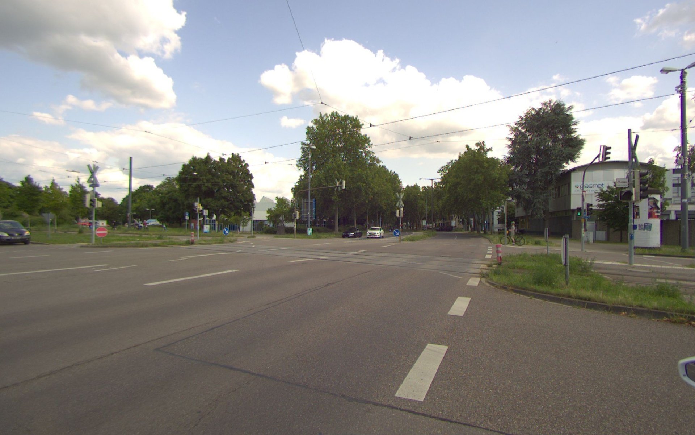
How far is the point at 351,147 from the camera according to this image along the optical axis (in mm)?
59127

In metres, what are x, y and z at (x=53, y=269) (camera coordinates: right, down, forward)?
(-8.18, 1.30, 9.81)

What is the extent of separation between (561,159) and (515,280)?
1773 inches

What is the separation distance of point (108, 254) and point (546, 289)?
16.1m

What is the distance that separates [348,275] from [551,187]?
54906 mm

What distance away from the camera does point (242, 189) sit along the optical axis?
5765 cm

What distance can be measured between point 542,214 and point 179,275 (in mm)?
51362

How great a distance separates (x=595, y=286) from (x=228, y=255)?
40.4 feet

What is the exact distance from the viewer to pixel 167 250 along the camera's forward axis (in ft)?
55.1

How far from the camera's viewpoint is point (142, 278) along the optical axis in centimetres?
866

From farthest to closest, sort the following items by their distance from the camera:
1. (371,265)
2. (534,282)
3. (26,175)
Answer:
(26,175)
(371,265)
(534,282)

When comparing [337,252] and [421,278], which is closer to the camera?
[421,278]

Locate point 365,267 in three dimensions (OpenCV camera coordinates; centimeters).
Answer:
(48, 142, 1110)

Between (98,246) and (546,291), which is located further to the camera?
(98,246)

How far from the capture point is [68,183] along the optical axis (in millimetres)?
41880

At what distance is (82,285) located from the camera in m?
7.74

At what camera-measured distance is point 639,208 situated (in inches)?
988

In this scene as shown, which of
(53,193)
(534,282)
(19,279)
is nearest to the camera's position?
(534,282)

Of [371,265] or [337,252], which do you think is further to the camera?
[337,252]

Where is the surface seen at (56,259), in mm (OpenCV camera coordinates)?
(-10588, 1368, 12862)

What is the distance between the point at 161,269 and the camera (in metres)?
10.3

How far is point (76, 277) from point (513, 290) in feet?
33.8

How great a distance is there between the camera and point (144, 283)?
314 inches
